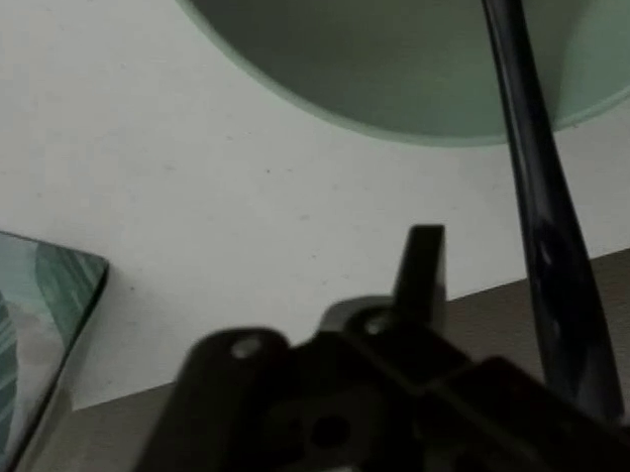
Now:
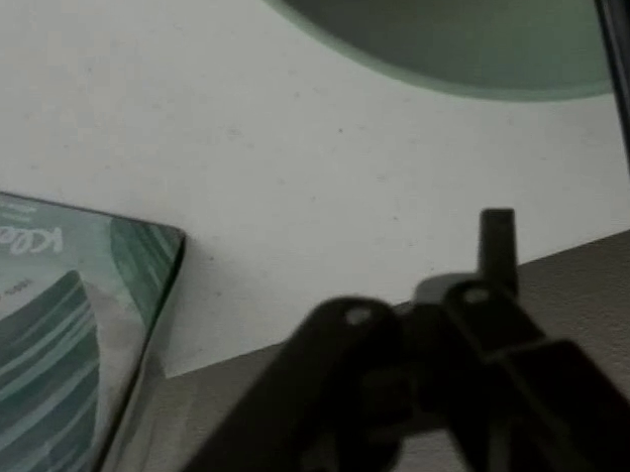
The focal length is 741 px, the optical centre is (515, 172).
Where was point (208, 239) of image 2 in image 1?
[130, 269]
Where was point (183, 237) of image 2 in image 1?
[106, 265]
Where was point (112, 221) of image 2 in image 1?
[38, 246]
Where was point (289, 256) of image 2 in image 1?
[208, 289]
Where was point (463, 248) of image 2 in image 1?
[375, 288]
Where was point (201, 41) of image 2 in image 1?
[145, 83]
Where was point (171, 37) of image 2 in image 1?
[117, 77]
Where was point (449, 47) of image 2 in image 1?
[370, 97]
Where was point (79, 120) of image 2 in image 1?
[18, 148]
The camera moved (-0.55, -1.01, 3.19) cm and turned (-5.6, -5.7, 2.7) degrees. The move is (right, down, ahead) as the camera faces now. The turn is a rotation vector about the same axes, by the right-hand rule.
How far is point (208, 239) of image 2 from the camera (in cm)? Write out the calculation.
Same point in image 1: (130, 269)
Lens distortion: small
Without the rotation = (130, 269) rotated by (5.6, 5.7, -2.7) degrees = (225, 209)
Shift in y = 209 - 239 = -30 px
Pixels from centre = 209 - 172 = 37 px
Depth = (focal length * move down - pixels from centre * move ahead) / shift = (741 * (-1.01) - 37 * 3.19) / (-30) = (-748.41 - 118.03) / (-30) = -866.44 / (-30) = 28.9 cm
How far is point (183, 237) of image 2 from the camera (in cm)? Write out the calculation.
Same point in image 1: (106, 265)
Lens distortion: small
Without the rotation = (106, 265) rotated by (5.6, 5.7, -2.7) degrees = (203, 206)
Shift in y = 206 - 237 = -31 px
Pixels from centre = 206 - 172 = 34 px
Depth = (focal length * move down - pixels from centre * move ahead) / shift = (741 * (-1.01) - 34 * 3.19) / (-31) = (-748.41 - 108.46) / (-31) = -856.87 / (-31) = 27.6 cm
